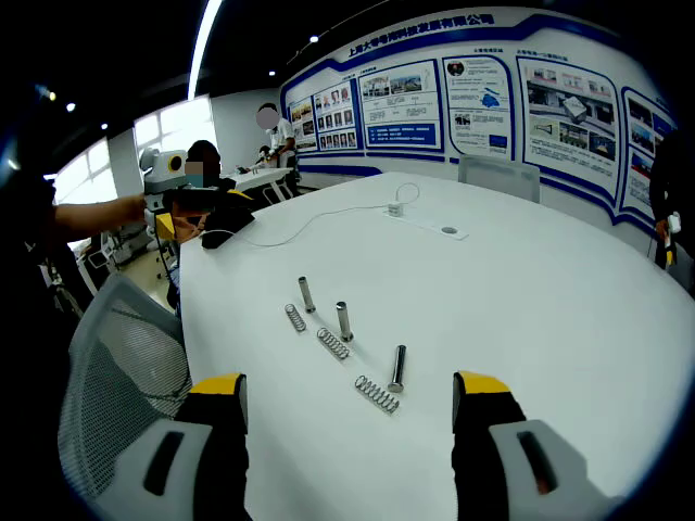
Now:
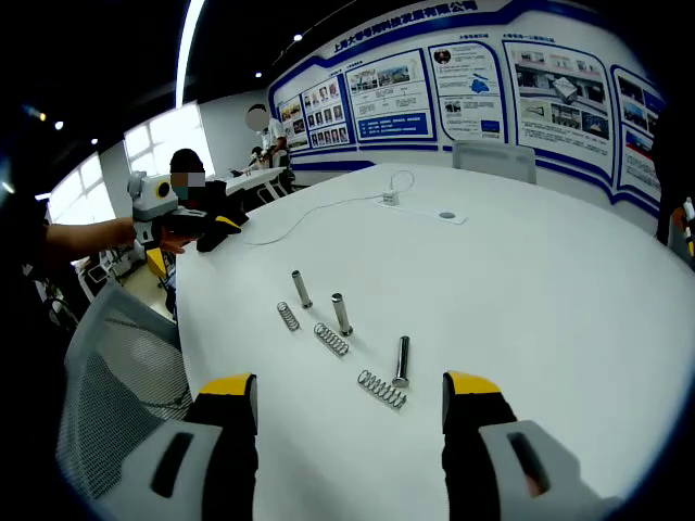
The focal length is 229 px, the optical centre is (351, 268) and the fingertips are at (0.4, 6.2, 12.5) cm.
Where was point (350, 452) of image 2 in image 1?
[344, 451]
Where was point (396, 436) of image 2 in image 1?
[389, 441]
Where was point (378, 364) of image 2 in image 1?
[375, 369]
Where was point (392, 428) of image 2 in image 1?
[385, 432]
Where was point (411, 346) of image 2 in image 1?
[407, 354]
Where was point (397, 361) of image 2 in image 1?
[394, 368]
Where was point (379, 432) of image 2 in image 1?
[373, 434]
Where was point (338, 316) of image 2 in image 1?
[340, 322]
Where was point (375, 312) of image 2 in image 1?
[375, 319]
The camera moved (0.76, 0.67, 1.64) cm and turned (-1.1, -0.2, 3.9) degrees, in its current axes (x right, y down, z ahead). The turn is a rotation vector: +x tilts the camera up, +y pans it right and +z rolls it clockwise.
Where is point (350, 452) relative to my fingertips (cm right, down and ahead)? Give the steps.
In image 1: (344, 451)
Lens distortion: too large to triangulate
Depth by eye ≈ 15.1 cm
Right of the camera ≈ -0.1 cm
Down from the camera ≈ 15.8 cm
Offset = (right, down, depth) - fingertips = (-0.1, 15.8, 15.1) - (0.4, 6.2, 12.5) = (-0.5, 9.6, 2.6) cm
Between the fingers? no
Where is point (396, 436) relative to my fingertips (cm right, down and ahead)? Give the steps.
In image 1: (389, 441)
Lens distortion: too large to triangulate
Depth by eye ≈ 15.7 cm
Right of the camera ≈ 3.9 cm
Down from the camera ≈ 14.6 cm
Offset = (right, down, depth) - fingertips = (3.9, 14.6, 15.7) - (0.4, 6.2, 12.5) = (3.5, 8.4, 3.2) cm
Between the fingers? no
